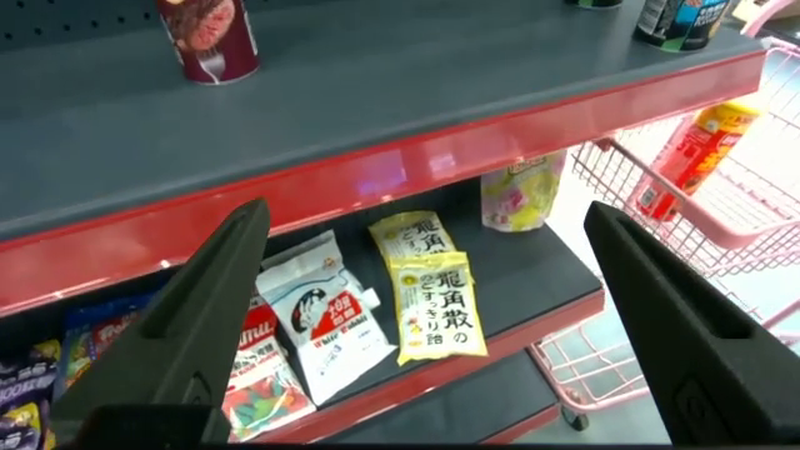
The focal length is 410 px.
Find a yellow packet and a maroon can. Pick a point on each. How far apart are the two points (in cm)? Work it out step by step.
Yellow packet: at (440, 329), depth ≈ 61.2 cm
Maroon can: at (206, 24), depth ≈ 30.9 cm
Gap across the image ≈ 36.8 cm
Depth gap = 61.2 − 30.9 = 30.3 cm
Straight-line distance = √(gap across the image² + depth gap²) = √(36.8² + 30.3²) = 47.7 cm
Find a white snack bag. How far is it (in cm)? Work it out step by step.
Location: (306, 285)
Edge pixels: (288, 334), (372, 293)
Apparent span = √((372 − 288)² + (334 − 293)²) = 93 px
Physical span ≈ 14.0 cm
Distance from the camera = focal length × physical span / apparent span = 410 × 14.0 / 93 = 61.7 cm
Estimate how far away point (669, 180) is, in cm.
62.5
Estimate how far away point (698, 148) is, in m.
0.583
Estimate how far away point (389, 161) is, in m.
0.286
